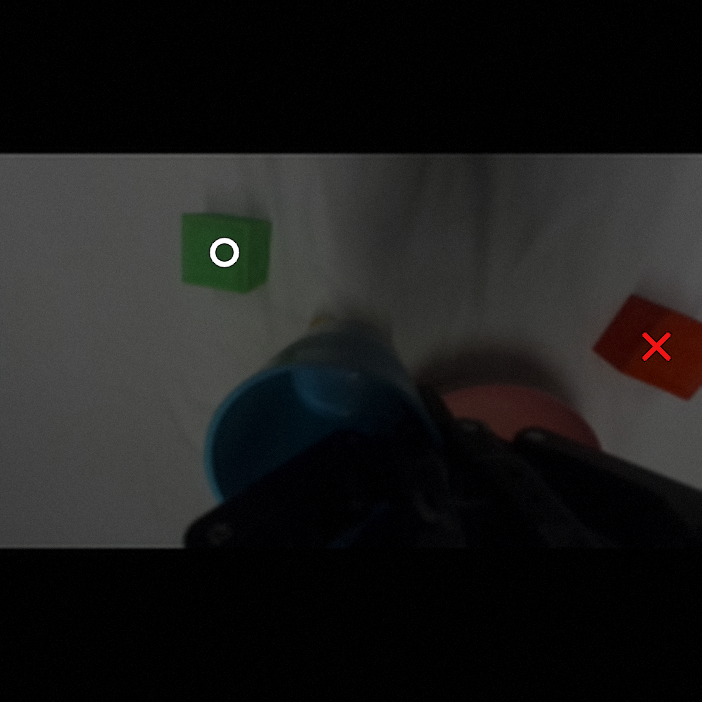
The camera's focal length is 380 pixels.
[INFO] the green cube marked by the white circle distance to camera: 306 mm
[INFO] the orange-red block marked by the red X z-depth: 280 mm
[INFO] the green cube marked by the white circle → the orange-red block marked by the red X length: 338 mm
